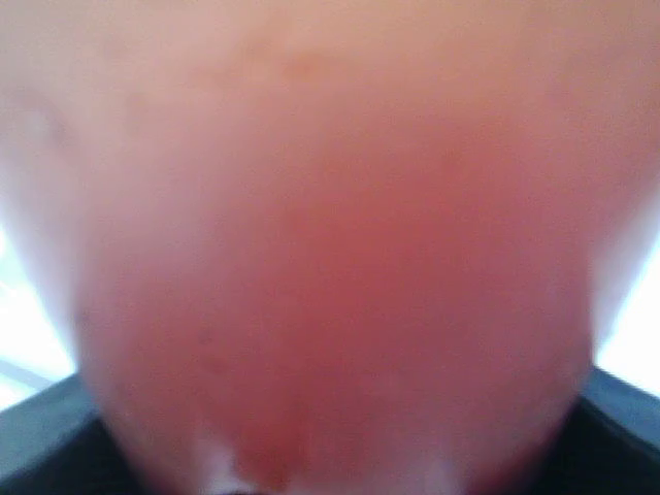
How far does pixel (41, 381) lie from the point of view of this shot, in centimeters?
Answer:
21.0cm
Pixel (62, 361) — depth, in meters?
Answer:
0.211m
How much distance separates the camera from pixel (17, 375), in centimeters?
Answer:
21.3cm
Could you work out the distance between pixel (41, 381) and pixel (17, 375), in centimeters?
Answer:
1.3cm
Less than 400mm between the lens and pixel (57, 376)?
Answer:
yes
